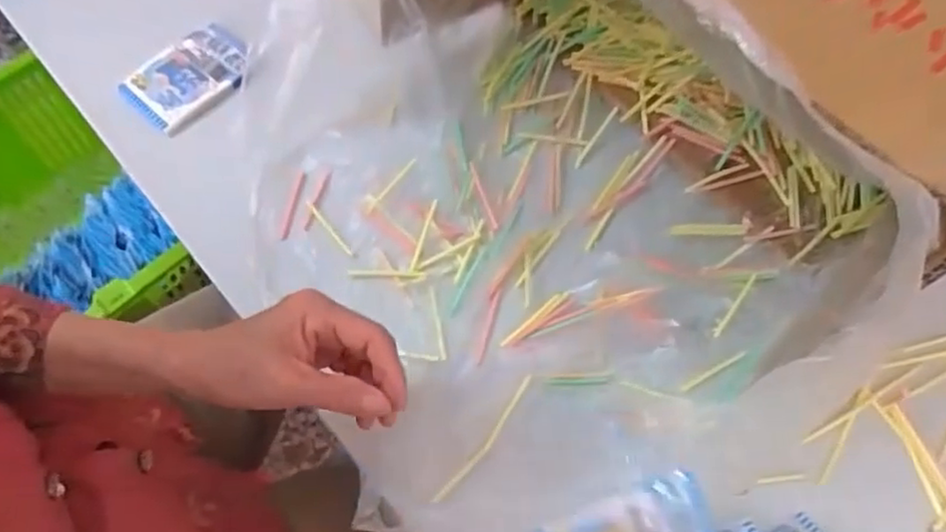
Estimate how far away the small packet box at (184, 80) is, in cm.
58.9
